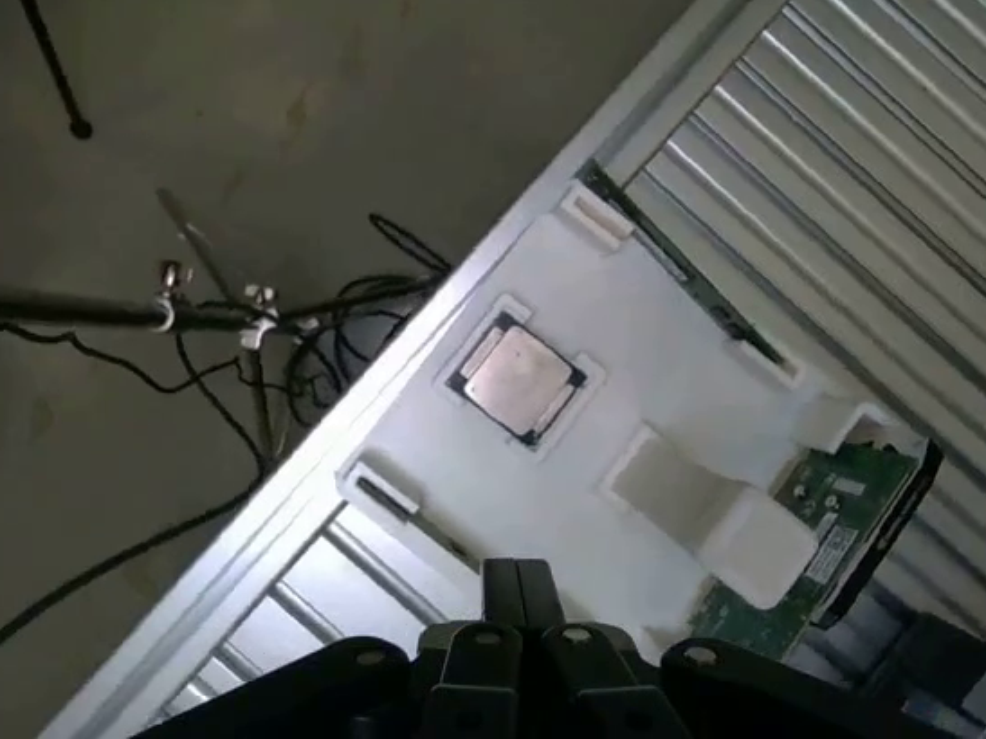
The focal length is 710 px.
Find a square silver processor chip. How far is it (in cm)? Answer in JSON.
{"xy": [511, 377], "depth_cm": 33.6}
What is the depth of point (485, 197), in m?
1.220
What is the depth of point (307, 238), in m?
1.213
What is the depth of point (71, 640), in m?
1.173
